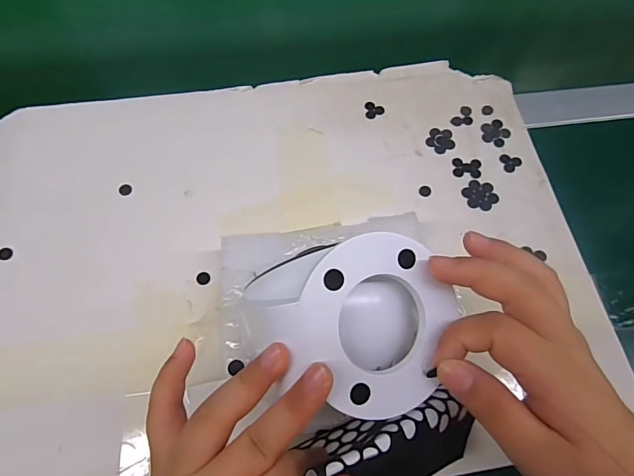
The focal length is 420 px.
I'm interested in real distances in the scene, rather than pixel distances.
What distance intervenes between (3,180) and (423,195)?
35.8cm

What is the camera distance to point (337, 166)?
0.371 metres

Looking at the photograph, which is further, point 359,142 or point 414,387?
point 359,142

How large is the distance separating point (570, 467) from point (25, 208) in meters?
0.405

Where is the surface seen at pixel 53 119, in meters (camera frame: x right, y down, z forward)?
(-0.239, -0.108, 0.378)

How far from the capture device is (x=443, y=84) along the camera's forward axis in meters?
0.405

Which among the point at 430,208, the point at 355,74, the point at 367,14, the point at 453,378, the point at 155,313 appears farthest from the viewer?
the point at 367,14

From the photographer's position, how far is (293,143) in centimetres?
37.8

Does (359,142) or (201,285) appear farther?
(359,142)

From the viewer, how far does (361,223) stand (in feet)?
1.012

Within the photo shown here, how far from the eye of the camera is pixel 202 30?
3.822ft

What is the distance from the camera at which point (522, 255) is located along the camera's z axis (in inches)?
7.92

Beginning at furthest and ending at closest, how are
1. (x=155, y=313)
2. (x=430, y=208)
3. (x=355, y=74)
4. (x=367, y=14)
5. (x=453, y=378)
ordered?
(x=367, y=14) > (x=355, y=74) > (x=430, y=208) > (x=155, y=313) > (x=453, y=378)

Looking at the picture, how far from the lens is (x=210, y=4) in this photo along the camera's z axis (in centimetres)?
112.9

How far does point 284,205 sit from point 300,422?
0.208m

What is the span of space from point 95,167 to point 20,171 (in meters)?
0.061

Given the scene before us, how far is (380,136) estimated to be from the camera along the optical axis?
385mm

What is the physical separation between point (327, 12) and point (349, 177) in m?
0.982

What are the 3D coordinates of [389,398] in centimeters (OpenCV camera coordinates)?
(3.4, 7.6, 19.8)

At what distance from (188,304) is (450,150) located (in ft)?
0.865

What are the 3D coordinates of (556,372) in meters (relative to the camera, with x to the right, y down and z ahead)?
(0.102, 0.057, 0.178)

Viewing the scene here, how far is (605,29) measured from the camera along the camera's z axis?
63.75 inches

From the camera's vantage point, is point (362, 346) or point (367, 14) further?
point (367, 14)
